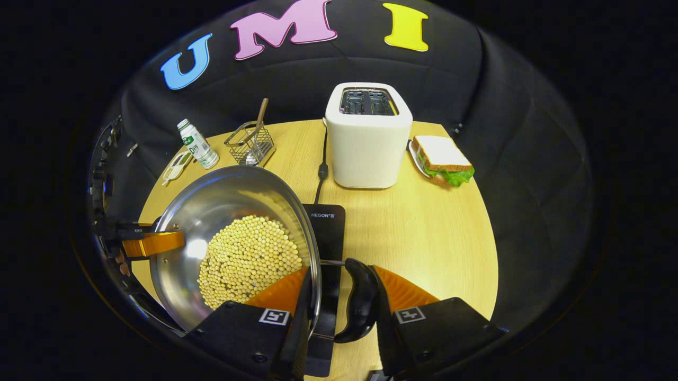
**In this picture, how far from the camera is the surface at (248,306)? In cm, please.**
Approx. 6.1 centimeters

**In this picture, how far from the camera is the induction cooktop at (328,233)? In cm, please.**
Approx. 22.8 centimeters

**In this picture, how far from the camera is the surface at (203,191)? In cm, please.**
Approx. 19.3 centimeters

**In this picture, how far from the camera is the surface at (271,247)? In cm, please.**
Approx. 19.2 centimeters

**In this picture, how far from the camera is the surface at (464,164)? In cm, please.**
Approx. 26.3 centimeters

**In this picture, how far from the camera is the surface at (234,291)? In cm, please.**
Approx. 15.7 centimeters

